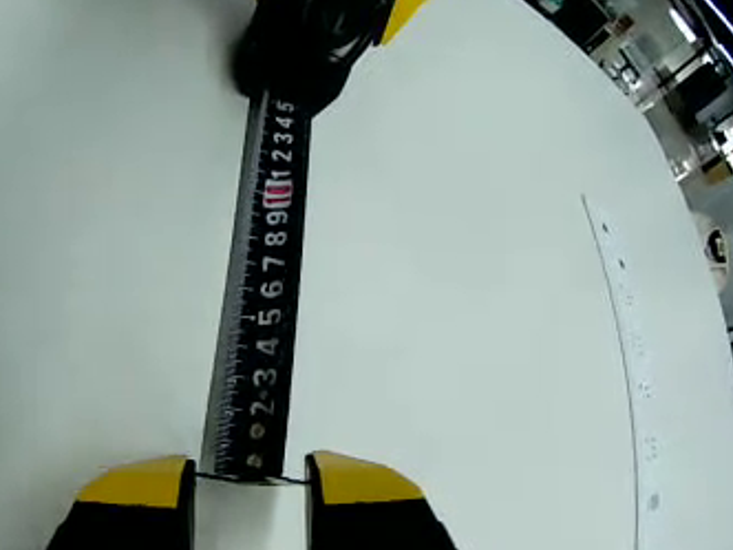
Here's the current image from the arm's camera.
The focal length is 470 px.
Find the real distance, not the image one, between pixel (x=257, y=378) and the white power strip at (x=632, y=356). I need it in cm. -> ~32 cm
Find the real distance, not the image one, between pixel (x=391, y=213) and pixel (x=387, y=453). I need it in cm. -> ~11 cm
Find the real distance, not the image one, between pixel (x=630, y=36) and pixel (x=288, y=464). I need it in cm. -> ~598 cm
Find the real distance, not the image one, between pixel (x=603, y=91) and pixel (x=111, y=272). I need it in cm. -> ~80 cm
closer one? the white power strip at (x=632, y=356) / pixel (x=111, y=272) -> Going with pixel (x=111, y=272).
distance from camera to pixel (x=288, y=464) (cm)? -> 14 cm, roughly.
